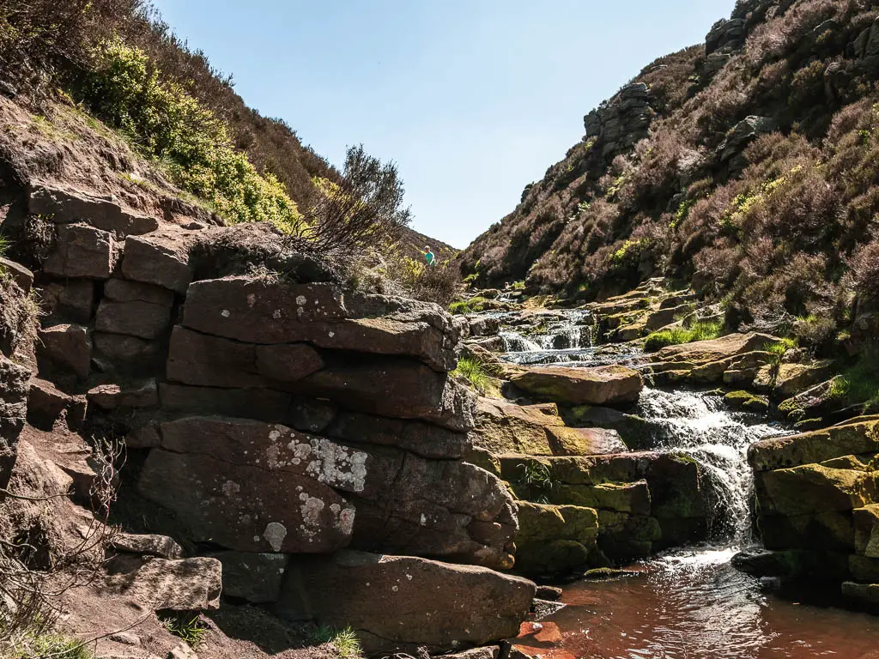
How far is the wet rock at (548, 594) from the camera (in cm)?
827.3
